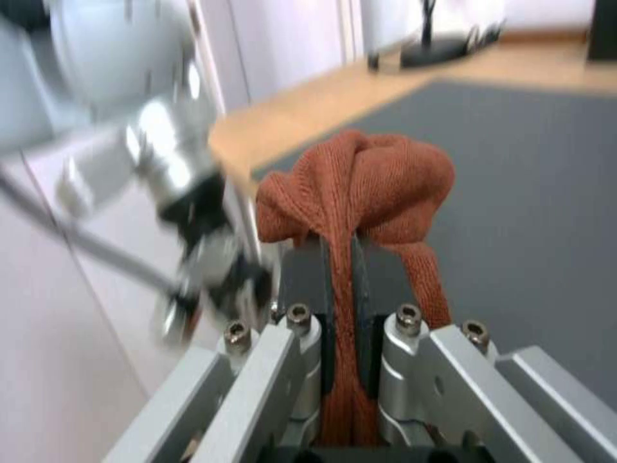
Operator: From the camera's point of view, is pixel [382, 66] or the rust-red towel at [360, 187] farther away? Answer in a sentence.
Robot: Pixel [382, 66] is farther.
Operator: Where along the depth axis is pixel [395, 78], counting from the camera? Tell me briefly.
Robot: Roughly 70.1 cm from the viewpoint.
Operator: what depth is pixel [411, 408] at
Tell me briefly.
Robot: Around 8.4 cm.
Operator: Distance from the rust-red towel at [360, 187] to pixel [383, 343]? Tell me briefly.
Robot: roughly 6.1 cm
